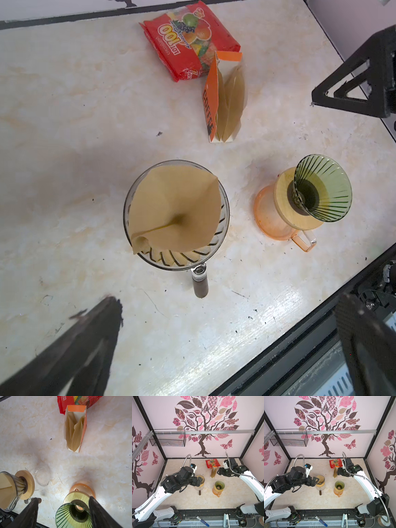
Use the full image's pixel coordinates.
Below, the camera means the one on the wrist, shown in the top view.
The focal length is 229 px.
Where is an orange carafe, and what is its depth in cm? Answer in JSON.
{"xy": [271, 213], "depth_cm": 39.1}
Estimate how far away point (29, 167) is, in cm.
38.0
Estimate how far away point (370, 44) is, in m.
0.203
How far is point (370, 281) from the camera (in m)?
0.460
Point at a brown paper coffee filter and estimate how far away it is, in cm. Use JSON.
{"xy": [176, 210], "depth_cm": 29.3}
